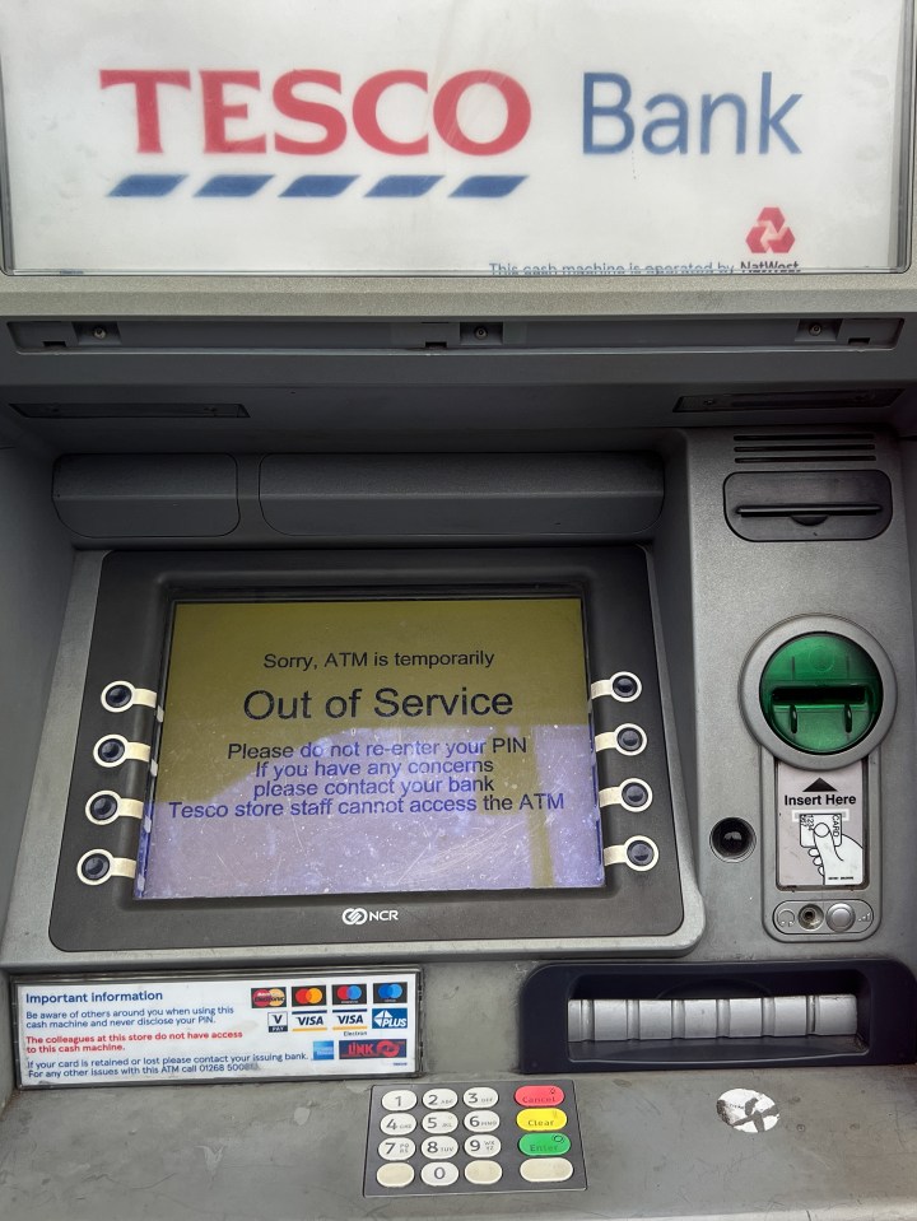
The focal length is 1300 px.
Question: How long is the screen bezel seen at <412, 913> in reality in centimeters? A rough figure will do.
Answer: 37

Question: Check which is bigger: the red tesco lettering seen at <321, 111> or the atm screen seen at <372, 749>.
Answer: atm screen

Question: Tell me how far it is between the red tesco lettering seen at <321, 111> and the screen bezel seen at <412, 913>. Use centimeters. A rough figure will do.
Answer: 45

Question: From this vantage point, how far off is the screen bezel seen at <412, 913> in centimeters? A rough figure will do.
Answer: 76

